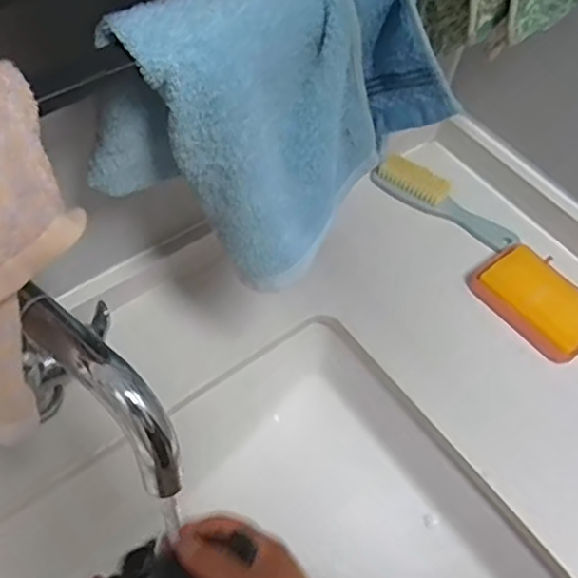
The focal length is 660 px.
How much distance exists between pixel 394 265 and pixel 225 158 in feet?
1.093

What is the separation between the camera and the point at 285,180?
1.316 ft

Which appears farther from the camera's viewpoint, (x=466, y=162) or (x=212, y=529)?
(x=466, y=162)

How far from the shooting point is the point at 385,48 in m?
0.402

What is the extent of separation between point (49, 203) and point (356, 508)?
1.593ft

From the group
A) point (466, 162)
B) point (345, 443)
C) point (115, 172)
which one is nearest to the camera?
point (115, 172)

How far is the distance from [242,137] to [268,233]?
0.239 feet

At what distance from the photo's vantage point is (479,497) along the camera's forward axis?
0.576 m

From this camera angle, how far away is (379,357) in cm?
61.3

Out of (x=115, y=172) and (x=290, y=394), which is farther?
(x=290, y=394)

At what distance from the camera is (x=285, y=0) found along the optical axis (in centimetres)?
33.5

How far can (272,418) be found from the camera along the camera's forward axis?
69.0 centimetres

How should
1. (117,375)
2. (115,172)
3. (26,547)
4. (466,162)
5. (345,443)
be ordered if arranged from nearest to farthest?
1. (117,375)
2. (115,172)
3. (26,547)
4. (345,443)
5. (466,162)

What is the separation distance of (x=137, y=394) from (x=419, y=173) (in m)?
0.469

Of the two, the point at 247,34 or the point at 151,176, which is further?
the point at 151,176

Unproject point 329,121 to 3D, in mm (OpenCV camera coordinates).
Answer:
(23, -98, 384)

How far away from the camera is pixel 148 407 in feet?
1.054

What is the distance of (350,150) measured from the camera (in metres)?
0.436

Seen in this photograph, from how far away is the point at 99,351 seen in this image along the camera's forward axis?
0.328 meters

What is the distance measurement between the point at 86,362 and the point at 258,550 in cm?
17.9

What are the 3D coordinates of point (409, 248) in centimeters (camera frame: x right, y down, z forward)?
(12.0, -4.1, 67.3)

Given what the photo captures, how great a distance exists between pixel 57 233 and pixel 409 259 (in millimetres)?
448

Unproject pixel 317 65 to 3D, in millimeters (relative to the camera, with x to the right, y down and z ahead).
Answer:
(15, -122, 359)
